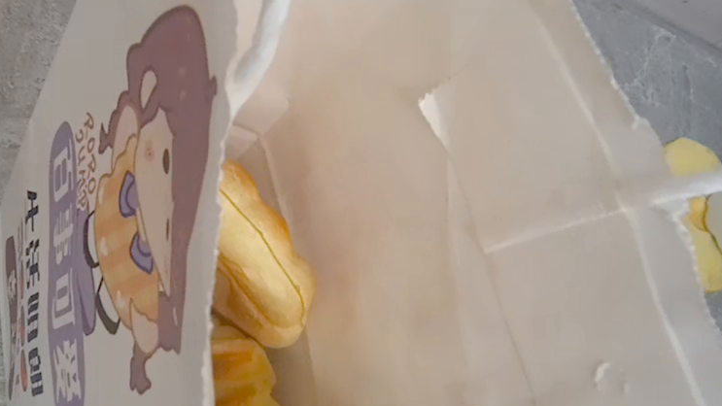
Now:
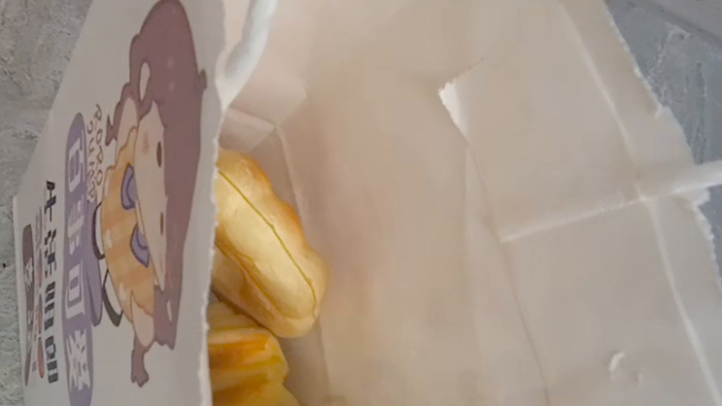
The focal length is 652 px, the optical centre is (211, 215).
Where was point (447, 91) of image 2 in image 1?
[427, 102]
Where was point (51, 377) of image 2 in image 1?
[35, 390]
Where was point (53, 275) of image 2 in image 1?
[36, 286]
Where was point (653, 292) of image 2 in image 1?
[643, 309]
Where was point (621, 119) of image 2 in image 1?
[610, 133]
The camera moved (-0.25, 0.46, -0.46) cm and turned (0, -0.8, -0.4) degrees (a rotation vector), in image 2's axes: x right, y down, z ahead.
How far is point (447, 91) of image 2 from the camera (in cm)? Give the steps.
Same point in image 1: (427, 102)
Lens distortion: small, but non-square pixels can throw off triangulation
Depth by eye ~ 23.0 cm
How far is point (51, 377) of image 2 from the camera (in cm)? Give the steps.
Same point in image 1: (35, 390)
Lens distortion: small, but non-square pixels can throw off triangulation
Depth by eye ~ 24.9 cm
